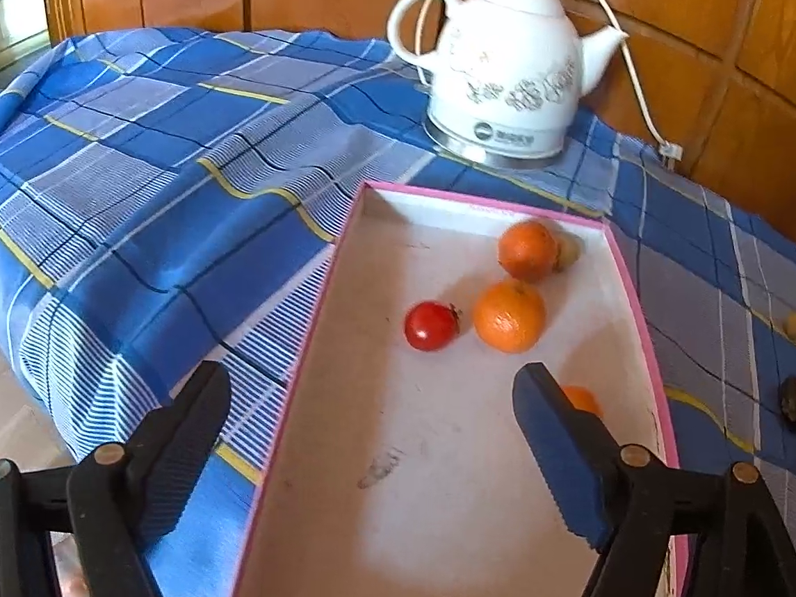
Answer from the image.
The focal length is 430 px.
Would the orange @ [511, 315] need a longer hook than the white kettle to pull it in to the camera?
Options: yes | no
no
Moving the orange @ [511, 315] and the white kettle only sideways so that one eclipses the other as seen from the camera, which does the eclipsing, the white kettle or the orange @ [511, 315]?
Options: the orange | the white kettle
the orange
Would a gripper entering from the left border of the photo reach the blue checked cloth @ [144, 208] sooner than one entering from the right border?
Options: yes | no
yes
